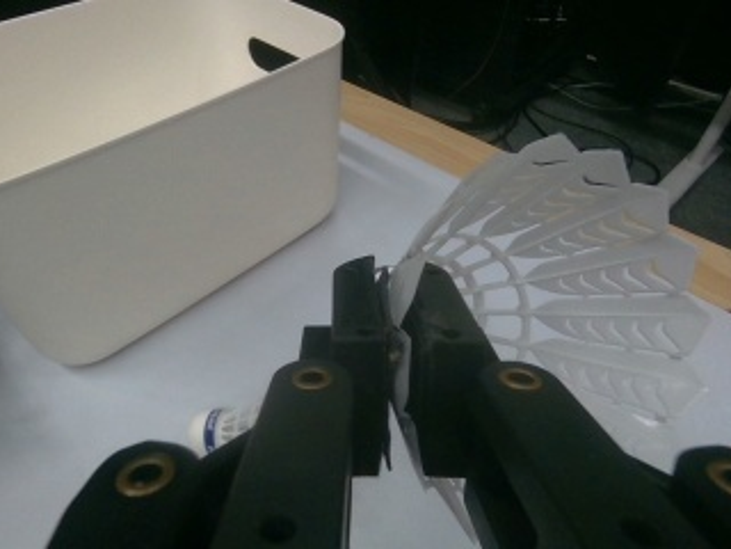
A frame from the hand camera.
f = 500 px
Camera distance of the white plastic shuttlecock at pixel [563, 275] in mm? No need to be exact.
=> 161 millimetres
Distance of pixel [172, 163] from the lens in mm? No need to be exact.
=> 255 millimetres
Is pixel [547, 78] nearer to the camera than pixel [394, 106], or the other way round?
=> pixel [394, 106]
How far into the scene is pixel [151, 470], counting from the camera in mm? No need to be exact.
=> 57 millimetres
